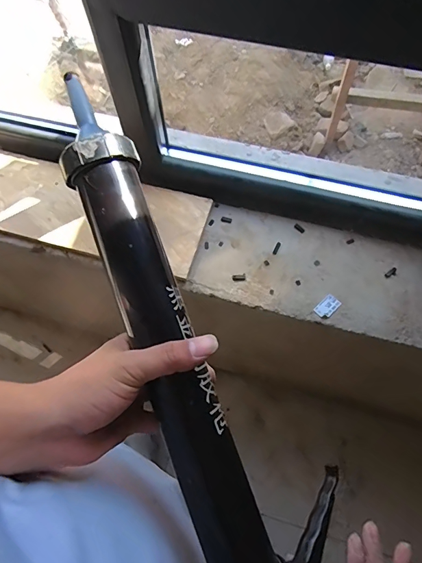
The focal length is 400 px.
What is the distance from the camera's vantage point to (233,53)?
7.580ft

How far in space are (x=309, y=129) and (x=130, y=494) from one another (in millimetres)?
2159

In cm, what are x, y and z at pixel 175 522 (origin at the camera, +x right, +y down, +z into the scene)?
(-3.2, 21.8, 35.8)

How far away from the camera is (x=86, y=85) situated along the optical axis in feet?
7.464

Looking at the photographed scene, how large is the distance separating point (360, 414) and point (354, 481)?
211 millimetres

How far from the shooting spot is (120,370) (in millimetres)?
285

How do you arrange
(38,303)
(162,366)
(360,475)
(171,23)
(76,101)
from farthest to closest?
1. (38,303)
2. (360,475)
3. (171,23)
4. (76,101)
5. (162,366)

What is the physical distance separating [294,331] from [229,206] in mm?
626

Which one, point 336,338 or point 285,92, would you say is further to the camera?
point 285,92

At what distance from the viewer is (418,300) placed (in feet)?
2.462

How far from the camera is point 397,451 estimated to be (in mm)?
1332

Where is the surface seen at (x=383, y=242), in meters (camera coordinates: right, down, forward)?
(0.345, -0.079, 0.793)

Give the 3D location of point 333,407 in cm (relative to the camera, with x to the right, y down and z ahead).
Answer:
(42.6, 43.8, 137.2)

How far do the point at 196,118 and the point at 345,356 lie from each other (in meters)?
1.513

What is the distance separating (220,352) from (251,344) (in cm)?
11.2

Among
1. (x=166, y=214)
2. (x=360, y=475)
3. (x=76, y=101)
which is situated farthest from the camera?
(x=360, y=475)

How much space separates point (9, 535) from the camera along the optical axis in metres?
0.227

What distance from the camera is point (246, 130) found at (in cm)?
213.2

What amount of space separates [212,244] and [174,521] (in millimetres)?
543

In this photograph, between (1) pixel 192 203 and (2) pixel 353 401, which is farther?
(2) pixel 353 401

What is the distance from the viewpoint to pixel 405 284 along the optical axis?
762mm

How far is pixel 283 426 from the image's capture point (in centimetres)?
135.7

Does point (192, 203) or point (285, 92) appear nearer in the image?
point (192, 203)
